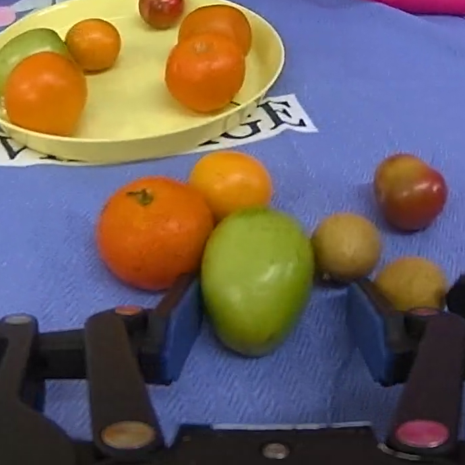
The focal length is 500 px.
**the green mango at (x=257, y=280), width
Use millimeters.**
34 millimetres

